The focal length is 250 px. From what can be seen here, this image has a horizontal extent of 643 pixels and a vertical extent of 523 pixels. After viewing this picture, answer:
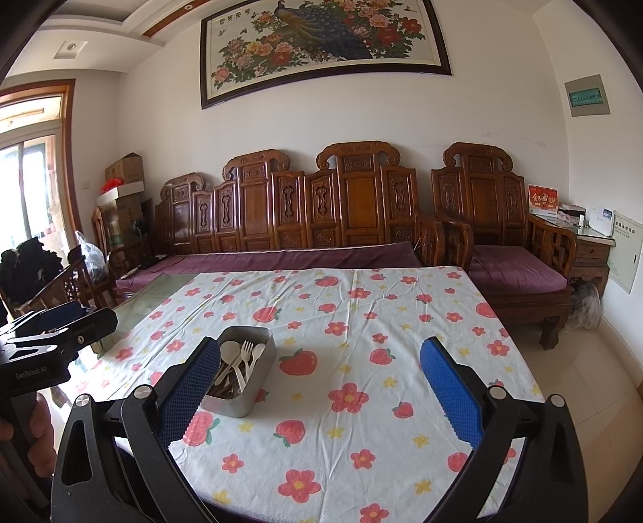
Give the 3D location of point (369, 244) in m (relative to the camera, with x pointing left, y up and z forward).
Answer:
(-0.299, 0.166, 1.488)

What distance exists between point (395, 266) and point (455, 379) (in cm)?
111.0

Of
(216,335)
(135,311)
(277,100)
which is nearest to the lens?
(216,335)

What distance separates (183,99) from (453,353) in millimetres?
2374

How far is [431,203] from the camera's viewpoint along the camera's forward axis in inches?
56.27

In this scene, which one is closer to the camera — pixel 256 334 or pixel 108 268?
pixel 256 334

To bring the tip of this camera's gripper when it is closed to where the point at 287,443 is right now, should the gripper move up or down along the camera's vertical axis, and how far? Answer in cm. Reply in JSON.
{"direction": "down", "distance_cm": 23.0}

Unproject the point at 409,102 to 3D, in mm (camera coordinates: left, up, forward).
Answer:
(-565, 1066, 1222)

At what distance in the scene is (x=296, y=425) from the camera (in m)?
0.35

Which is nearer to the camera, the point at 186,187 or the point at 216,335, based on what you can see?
the point at 216,335

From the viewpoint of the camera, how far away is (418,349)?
483mm

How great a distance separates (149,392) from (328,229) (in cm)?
149.7

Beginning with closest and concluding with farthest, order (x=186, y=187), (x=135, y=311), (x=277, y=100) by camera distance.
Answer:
(x=135, y=311) < (x=277, y=100) < (x=186, y=187)

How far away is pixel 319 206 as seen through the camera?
1.52 m

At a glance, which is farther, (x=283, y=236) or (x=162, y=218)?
(x=162, y=218)

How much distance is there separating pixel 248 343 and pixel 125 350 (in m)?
0.42

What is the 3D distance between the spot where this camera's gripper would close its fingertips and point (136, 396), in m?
0.10

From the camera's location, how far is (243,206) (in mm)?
1630

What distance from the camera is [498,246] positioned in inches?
48.20

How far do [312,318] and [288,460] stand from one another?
390 mm

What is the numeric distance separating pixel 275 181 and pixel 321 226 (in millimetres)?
436

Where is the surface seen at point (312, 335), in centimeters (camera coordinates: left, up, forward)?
(1.7, -15.1, 57.3)

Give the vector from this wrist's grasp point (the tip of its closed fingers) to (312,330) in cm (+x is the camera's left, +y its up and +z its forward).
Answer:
(2.0, -10.7, 46.5)

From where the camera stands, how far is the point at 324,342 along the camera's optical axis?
1.788 ft

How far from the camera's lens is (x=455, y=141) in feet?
4.10

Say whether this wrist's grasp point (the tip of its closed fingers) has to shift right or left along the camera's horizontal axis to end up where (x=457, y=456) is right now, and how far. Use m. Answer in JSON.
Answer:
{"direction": "right", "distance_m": 0.199}

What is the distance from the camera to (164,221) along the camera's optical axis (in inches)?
71.49
